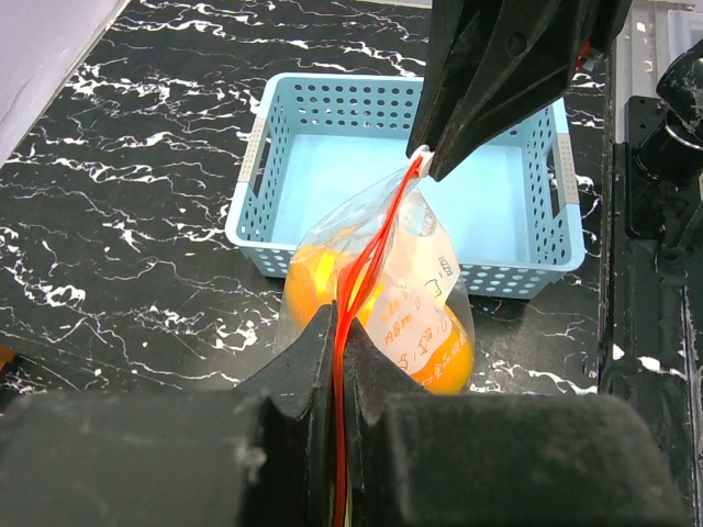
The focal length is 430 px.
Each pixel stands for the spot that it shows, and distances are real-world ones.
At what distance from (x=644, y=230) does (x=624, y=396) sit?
0.175m

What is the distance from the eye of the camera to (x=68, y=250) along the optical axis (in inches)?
18.41

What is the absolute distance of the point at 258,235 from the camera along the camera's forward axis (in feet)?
1.373

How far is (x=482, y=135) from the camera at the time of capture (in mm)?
217

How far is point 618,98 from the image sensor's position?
0.522m

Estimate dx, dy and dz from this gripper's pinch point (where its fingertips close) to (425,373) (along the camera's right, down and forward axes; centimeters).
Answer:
(4.0, 3.1, 4.9)

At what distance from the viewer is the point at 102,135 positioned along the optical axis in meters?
0.542

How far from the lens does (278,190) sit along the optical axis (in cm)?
47.1

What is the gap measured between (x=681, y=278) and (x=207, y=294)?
46.5 centimetres

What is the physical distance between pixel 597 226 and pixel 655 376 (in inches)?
6.08

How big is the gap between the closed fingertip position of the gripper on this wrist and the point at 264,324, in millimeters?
280

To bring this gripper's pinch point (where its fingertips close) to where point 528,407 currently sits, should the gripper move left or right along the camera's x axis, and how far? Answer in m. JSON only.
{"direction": "right", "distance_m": 0.016}

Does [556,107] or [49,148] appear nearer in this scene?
[556,107]

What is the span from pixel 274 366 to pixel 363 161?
0.424 m

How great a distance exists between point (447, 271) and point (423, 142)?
70mm

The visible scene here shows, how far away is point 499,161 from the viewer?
1.576ft

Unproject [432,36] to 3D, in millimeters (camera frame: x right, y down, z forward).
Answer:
(41, -106, 197)

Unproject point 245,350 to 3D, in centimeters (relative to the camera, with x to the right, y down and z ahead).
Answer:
(-9.2, 7.9, 40.6)

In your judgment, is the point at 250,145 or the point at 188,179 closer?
the point at 250,145

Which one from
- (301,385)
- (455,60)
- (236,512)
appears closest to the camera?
(236,512)

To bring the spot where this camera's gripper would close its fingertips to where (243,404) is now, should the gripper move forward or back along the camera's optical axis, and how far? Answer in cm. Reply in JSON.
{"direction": "back", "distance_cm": 11.4}

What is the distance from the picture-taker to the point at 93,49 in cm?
62.0

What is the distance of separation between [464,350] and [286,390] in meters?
0.157

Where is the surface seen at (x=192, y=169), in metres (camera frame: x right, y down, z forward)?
(-0.178, -0.115, 0.508)

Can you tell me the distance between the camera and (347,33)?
60.3cm

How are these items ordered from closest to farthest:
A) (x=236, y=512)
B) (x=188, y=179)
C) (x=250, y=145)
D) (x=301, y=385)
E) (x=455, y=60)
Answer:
(x=236, y=512)
(x=301, y=385)
(x=455, y=60)
(x=250, y=145)
(x=188, y=179)
